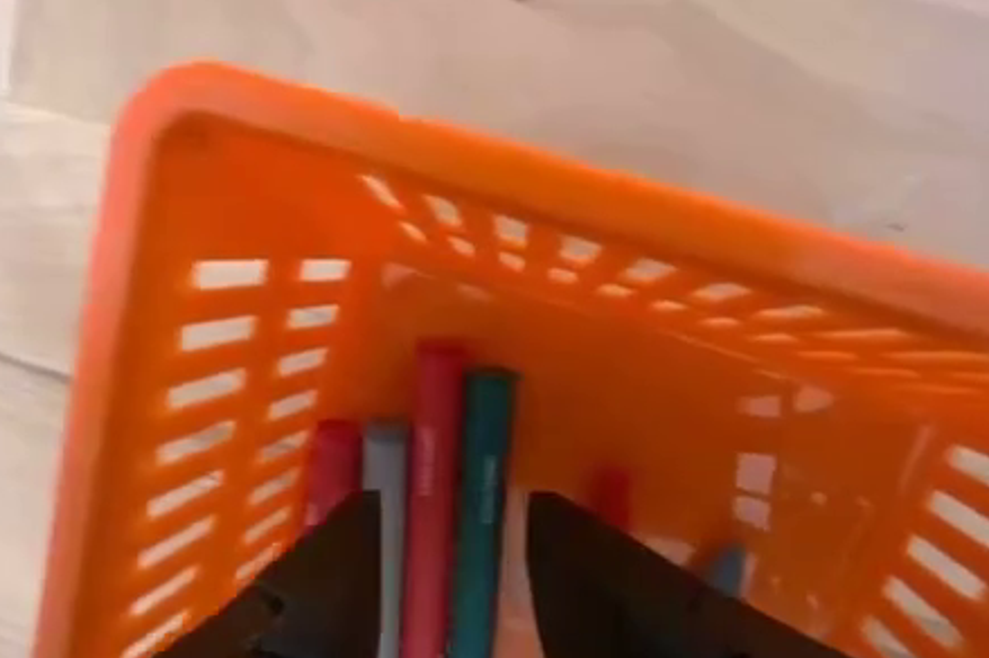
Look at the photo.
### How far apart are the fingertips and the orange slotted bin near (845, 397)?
It's 5.9 centimetres.

